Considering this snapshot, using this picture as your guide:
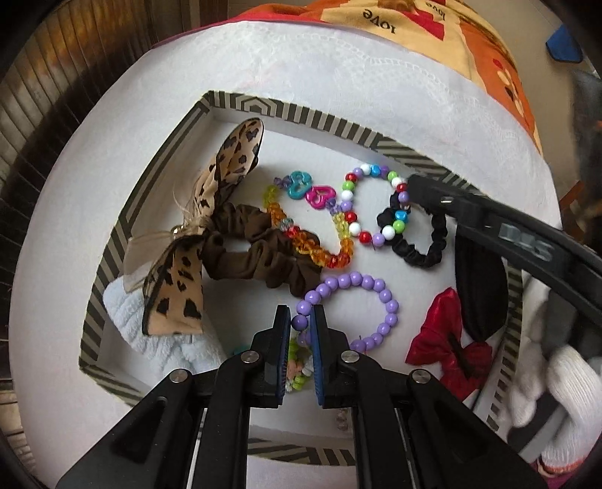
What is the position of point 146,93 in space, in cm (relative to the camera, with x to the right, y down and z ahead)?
(-17.6, -18.1, 17.2)

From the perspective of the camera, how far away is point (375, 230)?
0.170 metres

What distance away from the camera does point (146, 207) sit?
128mm

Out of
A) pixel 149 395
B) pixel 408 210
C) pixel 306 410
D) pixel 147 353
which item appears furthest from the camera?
pixel 408 210

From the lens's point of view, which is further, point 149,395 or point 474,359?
point 474,359

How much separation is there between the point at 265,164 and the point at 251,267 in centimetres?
9.2

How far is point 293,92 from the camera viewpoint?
0.185 metres

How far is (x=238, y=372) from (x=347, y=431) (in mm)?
115

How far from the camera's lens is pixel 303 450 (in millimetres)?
98

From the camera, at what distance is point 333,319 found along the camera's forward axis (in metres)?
0.147

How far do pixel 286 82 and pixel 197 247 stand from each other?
18.6 centimetres

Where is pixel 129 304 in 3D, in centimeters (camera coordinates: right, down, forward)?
(-8.5, 2.6, 8.9)

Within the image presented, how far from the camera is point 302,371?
124mm

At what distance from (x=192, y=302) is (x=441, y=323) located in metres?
0.161

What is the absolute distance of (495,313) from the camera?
0.137m

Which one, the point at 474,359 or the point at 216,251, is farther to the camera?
the point at 474,359

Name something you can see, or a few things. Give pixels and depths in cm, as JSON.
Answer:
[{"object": "striped tray", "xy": [113, 263], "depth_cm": 10.7}, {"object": "white cloth", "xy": [339, 75], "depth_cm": 18.6}]

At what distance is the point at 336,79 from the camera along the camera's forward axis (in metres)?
0.186
